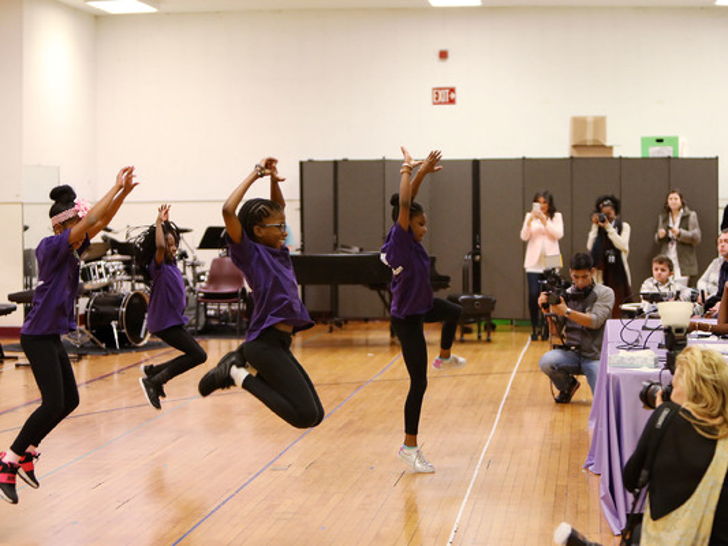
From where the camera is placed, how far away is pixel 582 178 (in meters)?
13.3

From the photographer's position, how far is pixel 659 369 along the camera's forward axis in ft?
15.6

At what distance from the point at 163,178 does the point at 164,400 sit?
23.4 feet

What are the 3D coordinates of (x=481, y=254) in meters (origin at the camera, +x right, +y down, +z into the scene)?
(1.64, -0.26, 13.61)

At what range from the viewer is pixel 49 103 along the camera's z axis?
13741mm

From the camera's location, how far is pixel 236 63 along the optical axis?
48.3ft

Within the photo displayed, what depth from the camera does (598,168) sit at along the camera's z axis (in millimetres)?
13309

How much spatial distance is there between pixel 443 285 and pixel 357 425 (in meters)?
4.32

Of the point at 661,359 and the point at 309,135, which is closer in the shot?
the point at 661,359

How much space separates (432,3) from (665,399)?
1086cm

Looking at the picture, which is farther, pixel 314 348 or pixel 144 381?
pixel 314 348

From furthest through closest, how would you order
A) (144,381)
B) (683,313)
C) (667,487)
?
1. (144,381)
2. (683,313)
3. (667,487)

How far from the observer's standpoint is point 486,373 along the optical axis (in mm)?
9573

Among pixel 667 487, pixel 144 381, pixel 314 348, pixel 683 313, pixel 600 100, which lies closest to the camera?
pixel 667 487

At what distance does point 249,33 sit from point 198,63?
2.91 feet

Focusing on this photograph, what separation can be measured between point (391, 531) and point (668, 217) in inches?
369

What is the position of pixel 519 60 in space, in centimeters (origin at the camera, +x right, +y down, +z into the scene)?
(226, -309, 1419)

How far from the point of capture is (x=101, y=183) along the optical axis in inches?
597

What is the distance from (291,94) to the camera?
48.1 ft

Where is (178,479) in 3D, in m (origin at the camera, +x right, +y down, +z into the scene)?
(-1.08, 1.21, 5.73)

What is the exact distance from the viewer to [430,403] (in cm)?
805

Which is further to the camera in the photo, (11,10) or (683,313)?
(11,10)

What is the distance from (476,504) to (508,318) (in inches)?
337
